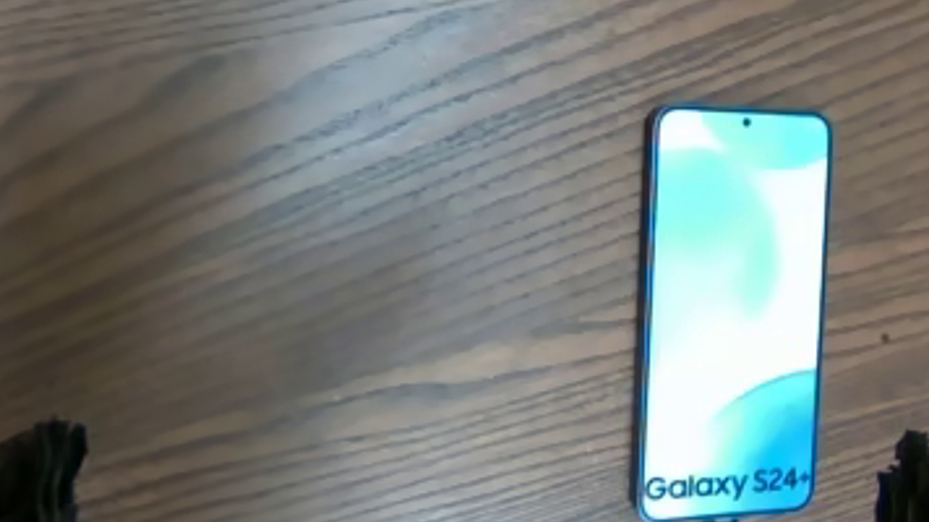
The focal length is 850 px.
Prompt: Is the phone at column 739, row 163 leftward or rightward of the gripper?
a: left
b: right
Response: b

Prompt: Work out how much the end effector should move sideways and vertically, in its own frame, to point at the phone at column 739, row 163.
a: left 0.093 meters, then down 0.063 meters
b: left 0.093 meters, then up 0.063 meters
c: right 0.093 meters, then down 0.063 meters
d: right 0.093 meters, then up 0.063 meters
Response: c

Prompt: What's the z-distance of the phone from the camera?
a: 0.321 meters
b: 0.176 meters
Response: a

